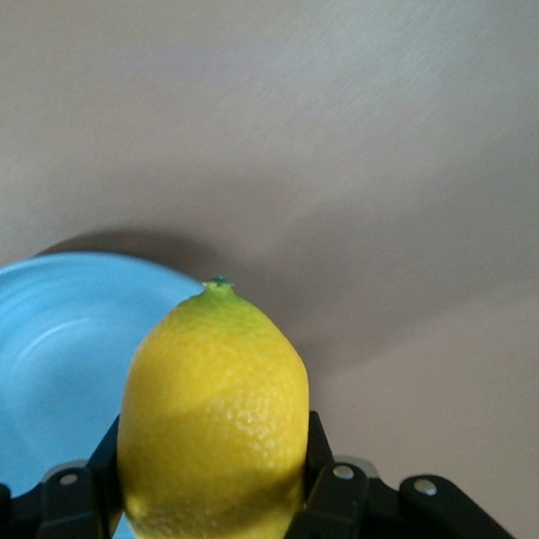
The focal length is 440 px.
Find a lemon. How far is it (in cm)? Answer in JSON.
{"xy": [215, 416], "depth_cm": 10.8}
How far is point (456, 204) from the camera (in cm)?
21.5
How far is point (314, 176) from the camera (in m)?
0.21
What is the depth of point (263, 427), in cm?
11.2
